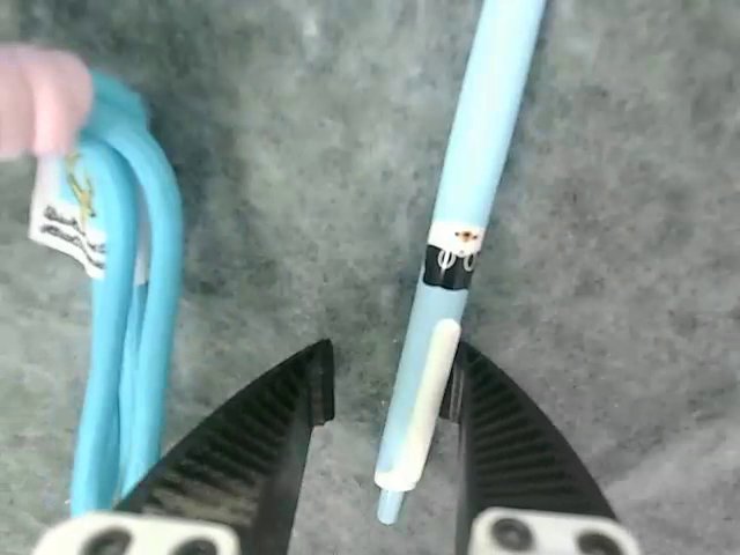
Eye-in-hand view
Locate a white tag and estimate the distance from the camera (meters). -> (67, 213), 0.11 m
